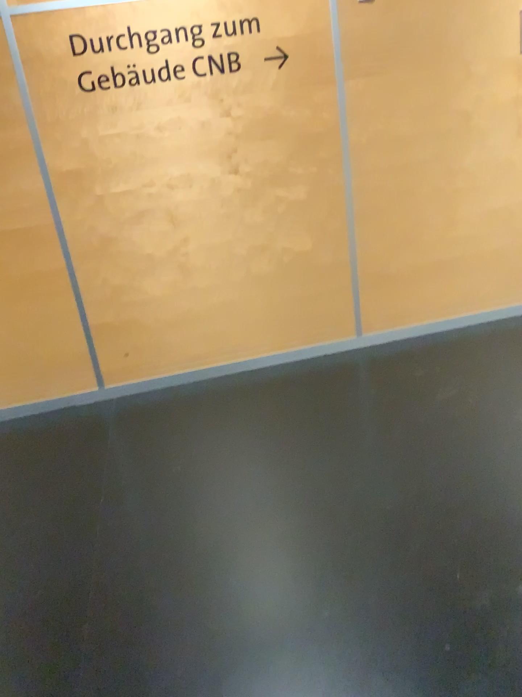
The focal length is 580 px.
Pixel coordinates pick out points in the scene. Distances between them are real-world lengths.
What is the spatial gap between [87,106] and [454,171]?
2110 millimetres

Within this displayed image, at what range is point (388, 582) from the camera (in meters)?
1.82

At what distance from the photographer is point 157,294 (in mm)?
3375

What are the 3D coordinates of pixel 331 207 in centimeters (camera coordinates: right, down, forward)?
(42, -78, 339)

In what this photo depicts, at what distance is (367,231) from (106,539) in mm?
2261

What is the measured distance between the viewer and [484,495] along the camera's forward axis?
215cm

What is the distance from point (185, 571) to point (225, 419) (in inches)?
42.0

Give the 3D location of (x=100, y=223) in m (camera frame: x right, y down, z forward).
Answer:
(-0.88, -0.65, 3.19)

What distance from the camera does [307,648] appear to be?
64.6 inches

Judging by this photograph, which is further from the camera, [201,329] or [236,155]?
[201,329]

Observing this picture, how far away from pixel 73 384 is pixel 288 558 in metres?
1.96

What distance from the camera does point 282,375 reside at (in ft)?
11.2

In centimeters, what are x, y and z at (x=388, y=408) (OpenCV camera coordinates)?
(64, 33, 285)

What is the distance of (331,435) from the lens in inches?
106

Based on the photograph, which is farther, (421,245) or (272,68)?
(421,245)

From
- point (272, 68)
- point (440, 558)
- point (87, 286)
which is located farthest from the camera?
point (87, 286)

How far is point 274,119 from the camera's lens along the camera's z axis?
10.4 ft

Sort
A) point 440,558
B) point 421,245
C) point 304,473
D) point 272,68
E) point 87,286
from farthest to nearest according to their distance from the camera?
point 421,245
point 87,286
point 272,68
point 304,473
point 440,558

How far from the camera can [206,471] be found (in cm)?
256

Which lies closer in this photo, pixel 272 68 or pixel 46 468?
pixel 46 468

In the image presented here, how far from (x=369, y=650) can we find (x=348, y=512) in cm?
61

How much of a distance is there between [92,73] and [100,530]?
7.23ft

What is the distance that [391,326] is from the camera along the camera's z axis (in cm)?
370
